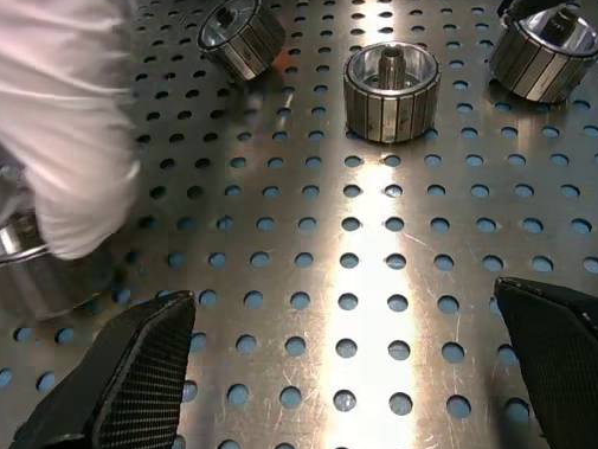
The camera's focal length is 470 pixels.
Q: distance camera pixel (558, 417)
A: Depth: 3.1 in.
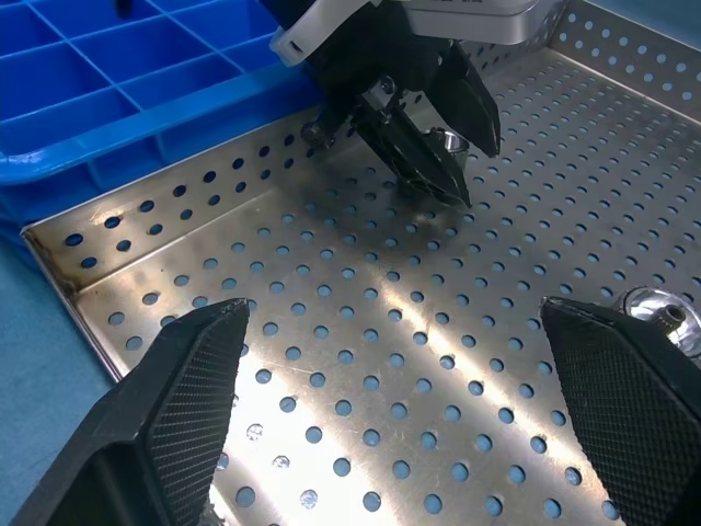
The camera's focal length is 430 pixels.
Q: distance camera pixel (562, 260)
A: Depth: 9.2 in.
